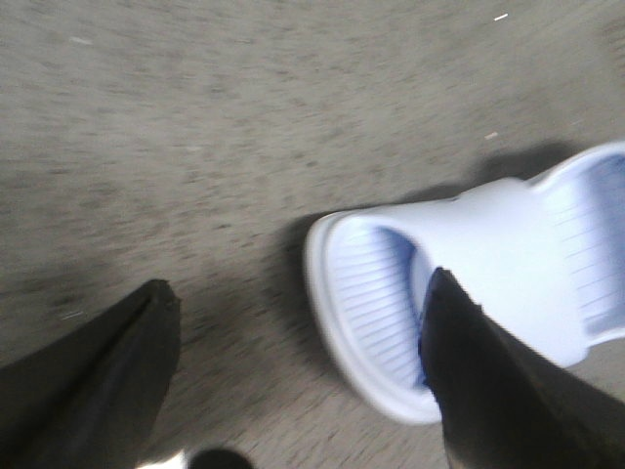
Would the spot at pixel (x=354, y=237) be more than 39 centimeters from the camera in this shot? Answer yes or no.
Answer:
No.
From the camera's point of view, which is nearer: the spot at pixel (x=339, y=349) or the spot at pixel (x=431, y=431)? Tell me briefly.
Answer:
The closer one is the spot at pixel (x=339, y=349).
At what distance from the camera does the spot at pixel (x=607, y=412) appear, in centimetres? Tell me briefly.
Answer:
Maybe 6.7 centimeters.
